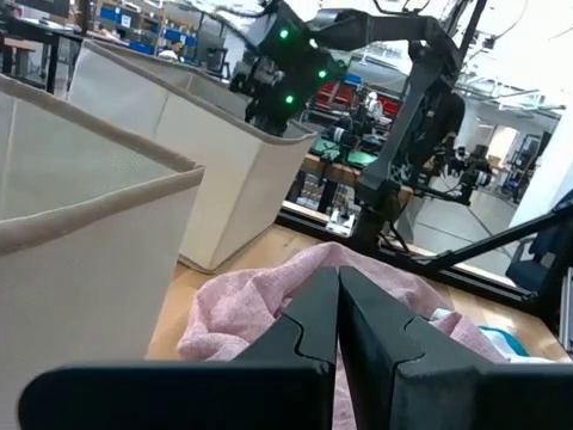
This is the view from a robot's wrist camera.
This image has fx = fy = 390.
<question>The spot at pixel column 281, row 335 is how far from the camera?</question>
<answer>About 6.6 cm.</answer>
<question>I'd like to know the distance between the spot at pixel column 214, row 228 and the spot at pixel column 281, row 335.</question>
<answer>About 45.3 cm.</answer>
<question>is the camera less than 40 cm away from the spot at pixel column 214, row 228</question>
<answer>No.</answer>
